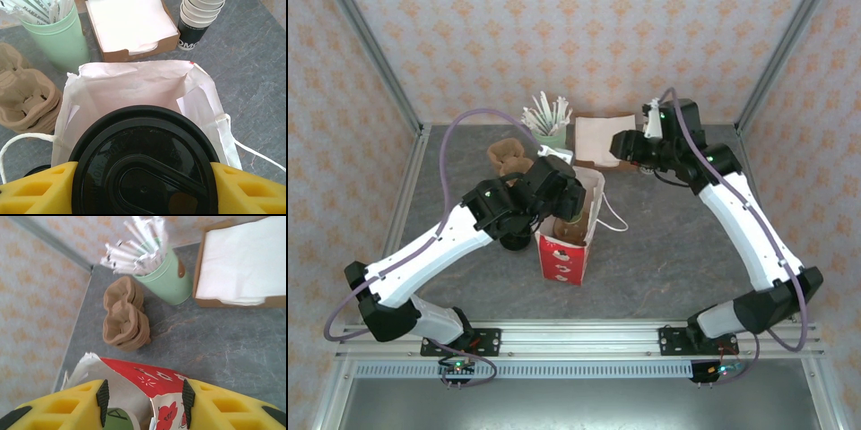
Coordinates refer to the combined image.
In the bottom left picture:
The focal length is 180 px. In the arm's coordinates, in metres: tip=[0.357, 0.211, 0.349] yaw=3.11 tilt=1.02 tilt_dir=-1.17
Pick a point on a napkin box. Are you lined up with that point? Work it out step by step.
Napkin box: at (241, 260)
Where the gripper would land, going straight down: (239, 396)
Gap right in the image ≈ 0.069 m
Gap up in the image ≈ 0.276 m
Image right, in the arm's axes = (cos(yaw), sin(yaw)) = (cos(3.11), sin(3.11)) = (-1.000, 0.032)
Image up, in the arm's axes = (-sin(yaw), cos(yaw)) = (-0.032, -1.000)
Move = gap right * image right + gap up * image up = 0.069 * (-1.000, 0.032) + 0.276 * (-0.032, -1.000) = (-0.078, -0.274) m
Target = tip + move = (0.357, 0.211) + (-0.078, -0.274) = (0.279, -0.063) m
Distance to move = sqrt((-0.078)^2 + (-0.274)^2) = 0.285 m
Lined up (within 0.02 m)? 0.285 >= 0.02, so no
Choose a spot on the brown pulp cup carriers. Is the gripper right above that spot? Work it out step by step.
Brown pulp cup carriers: at (125, 321)
Where the gripper would land, going straight down: (239, 396)
Gap right in the image ≈ -0.234 m
Gap up in the image ≈ 0.197 m
Image right, in the arm's axes = (cos(yaw), sin(yaw)) = (cos(3.11), sin(3.11)) = (-1.000, 0.032)
Image up, in the arm's axes = (-sin(yaw), cos(yaw)) = (-0.032, -1.000)
Move = gap right * image right + gap up * image up = -0.234 * (-1.000, 0.032) + 0.197 * (-0.032, -1.000) = (0.228, -0.204) m
Target = tip + move = (0.357, 0.211) + (0.228, -0.204) = (0.585, 0.007) m
Distance to move = sqrt(0.228^2 + (-0.204)^2) = 0.306 m
Lined up (within 0.02 m)? 0.306 >= 0.02, so no
